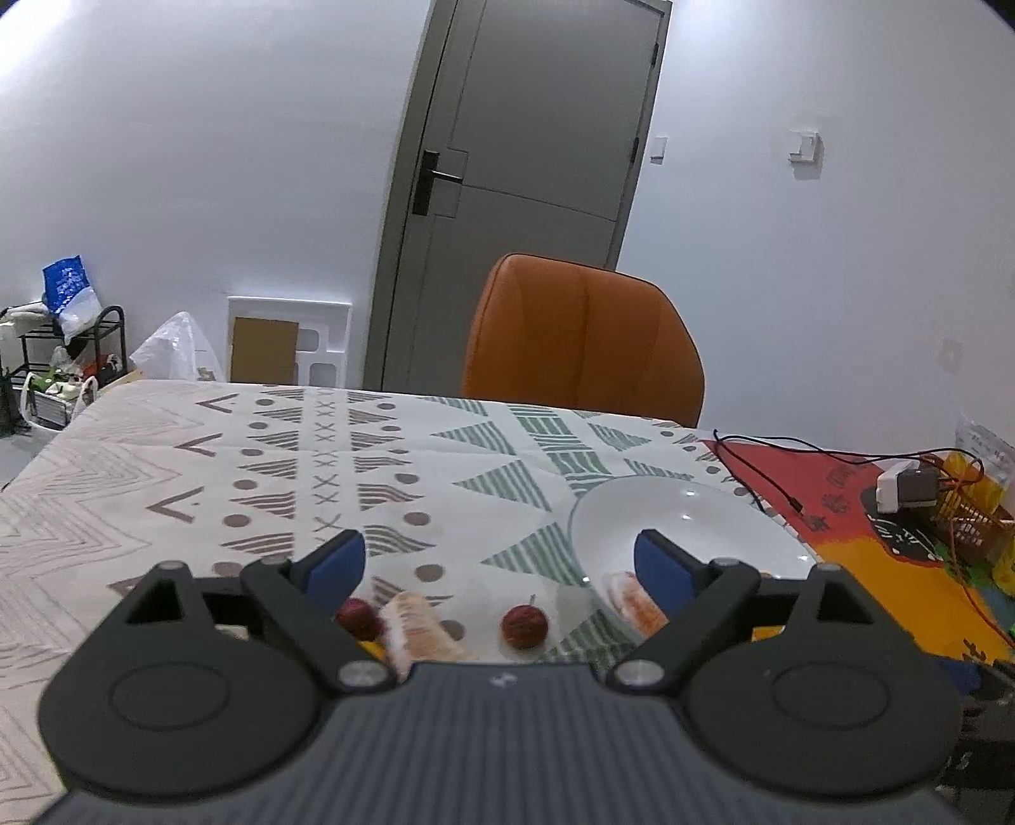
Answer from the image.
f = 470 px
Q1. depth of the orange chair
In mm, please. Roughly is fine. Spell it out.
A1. Eight hundred twenty-three millimetres

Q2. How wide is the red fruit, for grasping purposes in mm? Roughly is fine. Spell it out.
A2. Twenty-six millimetres

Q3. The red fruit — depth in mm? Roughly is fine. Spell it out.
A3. Two hundred thirty-six millimetres

